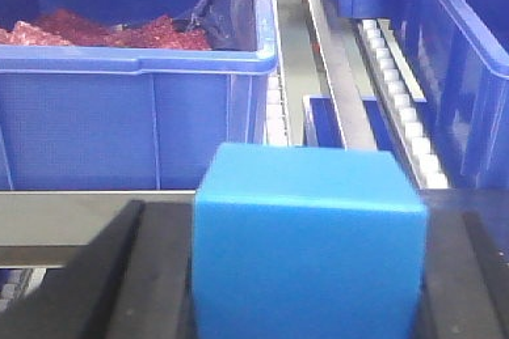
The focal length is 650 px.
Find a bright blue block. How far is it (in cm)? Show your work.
Position in the image: (310, 280)
Edges: (192, 275), (420, 285)
Apparent size = √((420 - 192)² + (285 - 275)²) = 228 px
Physical size ≈ 3.3 cm
Depth = focal length × physical size / apparent size = 650 × 3.3 / 228 = 9.4 cm
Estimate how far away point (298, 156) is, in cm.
10.5
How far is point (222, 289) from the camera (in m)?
0.096
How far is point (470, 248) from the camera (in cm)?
10.3
